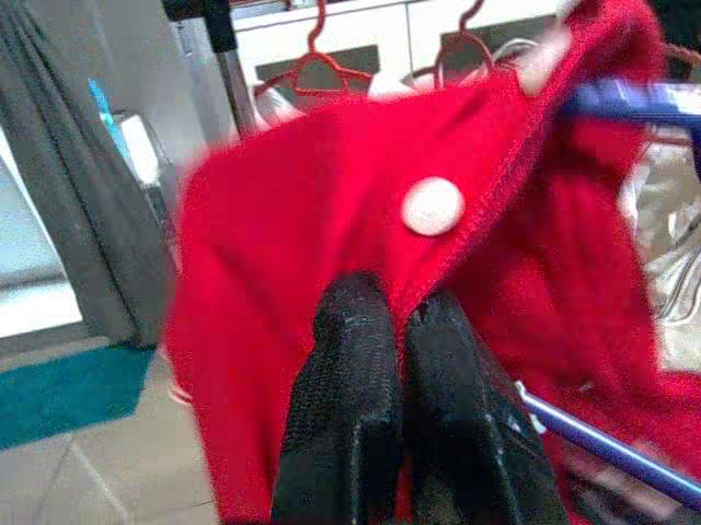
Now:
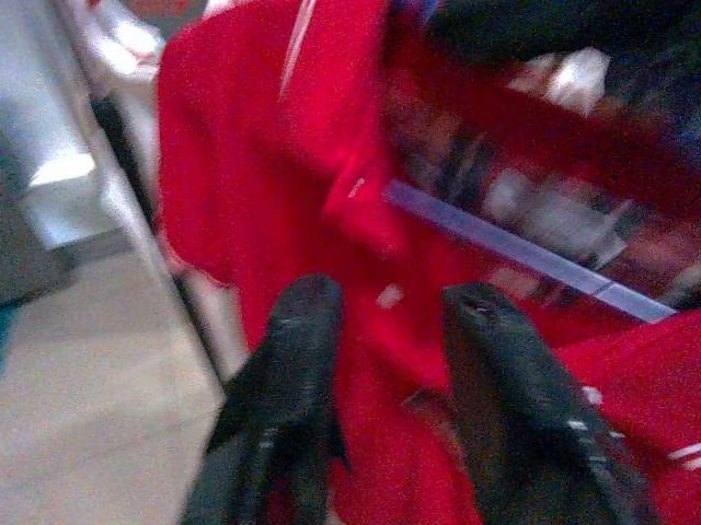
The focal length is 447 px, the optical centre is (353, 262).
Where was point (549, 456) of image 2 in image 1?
on the gripper
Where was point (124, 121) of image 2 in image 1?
hidden
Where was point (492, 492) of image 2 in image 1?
on the gripper
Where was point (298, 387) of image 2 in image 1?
on the gripper
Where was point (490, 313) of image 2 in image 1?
on the gripper
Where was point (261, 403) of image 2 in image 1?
on the gripper
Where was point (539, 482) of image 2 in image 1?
on the gripper
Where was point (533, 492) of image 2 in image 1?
on the gripper
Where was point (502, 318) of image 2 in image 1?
on the gripper
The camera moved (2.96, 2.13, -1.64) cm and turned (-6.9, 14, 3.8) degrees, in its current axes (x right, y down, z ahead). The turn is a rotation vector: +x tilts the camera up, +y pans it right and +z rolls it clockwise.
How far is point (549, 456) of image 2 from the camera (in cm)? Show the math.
Same point in image 1: it moves with the camera, so can't triangulate
Depth by eye ≈ 5.8 cm
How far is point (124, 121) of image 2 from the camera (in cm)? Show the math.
Same point in image 1: hidden, so can't triangulate
Depth by eye ≈ 43.0 cm
